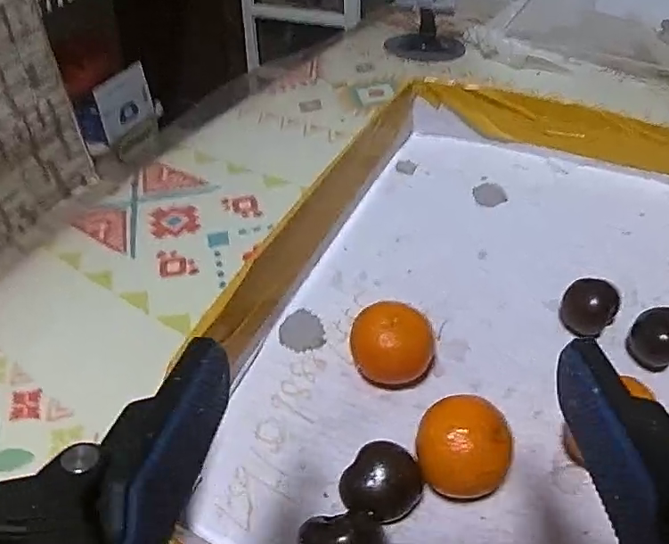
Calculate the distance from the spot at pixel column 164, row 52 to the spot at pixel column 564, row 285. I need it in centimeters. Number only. 173.5
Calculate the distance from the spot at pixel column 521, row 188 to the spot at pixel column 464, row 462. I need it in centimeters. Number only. 20.7
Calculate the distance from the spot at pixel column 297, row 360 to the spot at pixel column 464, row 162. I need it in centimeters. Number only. 18.5
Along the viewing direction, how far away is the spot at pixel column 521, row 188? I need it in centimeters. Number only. 32.5
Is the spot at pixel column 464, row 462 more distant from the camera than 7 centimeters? yes
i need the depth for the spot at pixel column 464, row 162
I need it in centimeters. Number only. 34.9
